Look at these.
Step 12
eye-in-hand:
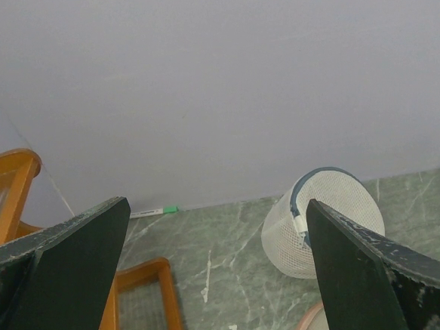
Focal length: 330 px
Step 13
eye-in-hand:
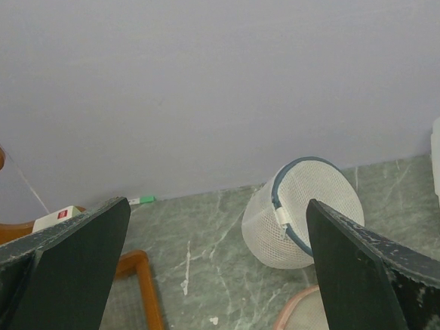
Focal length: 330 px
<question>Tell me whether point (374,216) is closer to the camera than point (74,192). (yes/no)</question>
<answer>Yes.</answer>
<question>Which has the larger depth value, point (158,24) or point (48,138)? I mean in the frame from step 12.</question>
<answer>Point (48,138).</answer>
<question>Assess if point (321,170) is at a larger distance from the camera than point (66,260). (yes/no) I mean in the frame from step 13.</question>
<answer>Yes.</answer>
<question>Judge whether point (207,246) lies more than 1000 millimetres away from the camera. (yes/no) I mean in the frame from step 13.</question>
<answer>No.</answer>
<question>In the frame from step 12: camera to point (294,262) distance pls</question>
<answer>Roughly 475 millimetres.</answer>
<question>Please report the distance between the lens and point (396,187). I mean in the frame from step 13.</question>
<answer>Roughly 596 millimetres.</answer>
